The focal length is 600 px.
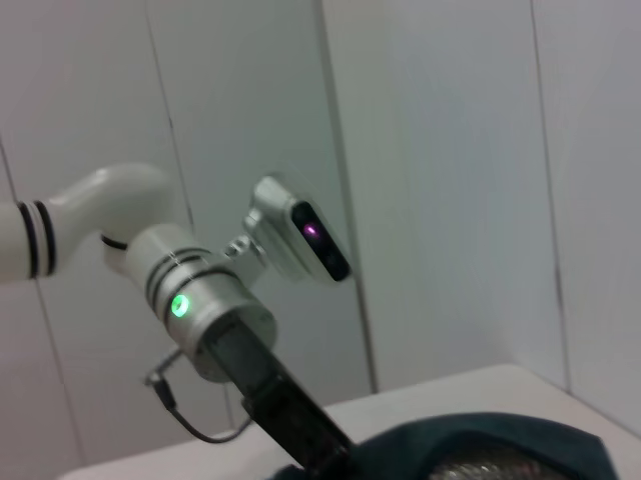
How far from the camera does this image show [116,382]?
1.51 metres

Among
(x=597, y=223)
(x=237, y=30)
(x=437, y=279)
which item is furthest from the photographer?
(x=237, y=30)

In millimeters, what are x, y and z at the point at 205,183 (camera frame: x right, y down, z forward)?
(-280, -136, 1402)

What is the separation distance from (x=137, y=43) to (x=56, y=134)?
271mm

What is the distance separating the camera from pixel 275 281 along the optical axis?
1478mm

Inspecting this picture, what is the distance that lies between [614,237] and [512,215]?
0.502 feet

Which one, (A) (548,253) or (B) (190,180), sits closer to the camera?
(A) (548,253)

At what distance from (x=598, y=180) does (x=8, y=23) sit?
4.058 ft

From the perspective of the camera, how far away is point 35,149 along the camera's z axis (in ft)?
4.44

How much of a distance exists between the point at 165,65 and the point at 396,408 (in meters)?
0.93

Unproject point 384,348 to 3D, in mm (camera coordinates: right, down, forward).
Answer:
(129, 242, 1378)

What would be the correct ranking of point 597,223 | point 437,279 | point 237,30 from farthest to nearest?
1. point 237,30
2. point 437,279
3. point 597,223

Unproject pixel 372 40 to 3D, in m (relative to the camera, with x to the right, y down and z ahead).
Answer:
(0.072, -0.322, 0.971)

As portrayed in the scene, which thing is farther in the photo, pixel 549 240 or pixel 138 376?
pixel 138 376

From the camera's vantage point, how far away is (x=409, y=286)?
3.612ft

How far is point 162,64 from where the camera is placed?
1320 millimetres

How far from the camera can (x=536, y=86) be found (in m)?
0.59

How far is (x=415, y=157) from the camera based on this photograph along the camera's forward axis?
2.992ft

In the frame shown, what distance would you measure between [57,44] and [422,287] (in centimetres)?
92.4

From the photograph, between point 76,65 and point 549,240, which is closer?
point 549,240

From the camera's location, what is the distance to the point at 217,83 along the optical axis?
1.34 meters

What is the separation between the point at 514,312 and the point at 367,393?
888 mm

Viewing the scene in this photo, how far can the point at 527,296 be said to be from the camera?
0.70 meters
